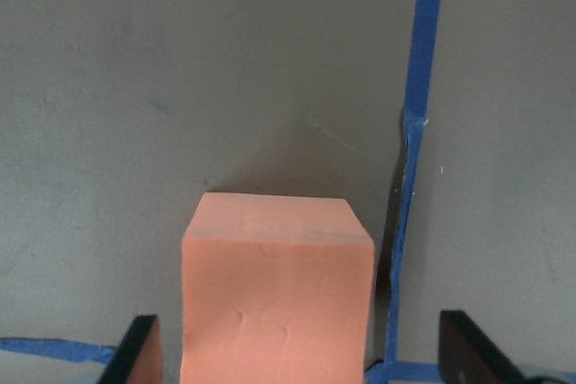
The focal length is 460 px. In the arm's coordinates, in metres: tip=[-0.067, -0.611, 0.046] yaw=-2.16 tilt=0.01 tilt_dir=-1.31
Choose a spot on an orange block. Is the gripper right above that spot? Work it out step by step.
Orange block: at (278, 269)
Where the gripper would land: (296, 323)
Error right in the image: about -0.006 m
Error up in the image: about 0.025 m
Image right, in the arm's axes = (cos(yaw), sin(yaw)) = (cos(-2.16), sin(-2.16)) = (-0.556, -0.831)
Image up, in the arm's axes = (-sin(yaw), cos(yaw)) = (0.831, -0.556)
Move = error right * image right + error up * image up = -0.006 * (-0.556, -0.831) + 0.025 * (0.831, -0.556) = (0.024, -0.009) m
New position = tip + move = (-0.067, -0.611) + (0.024, -0.009) = (-0.043, -0.620) m
Distance to move = sqrt(0.024^2 + (-0.009)^2) = 0.026 m
Lined up (within 0.02 m)? 0.026 >= 0.02, so no
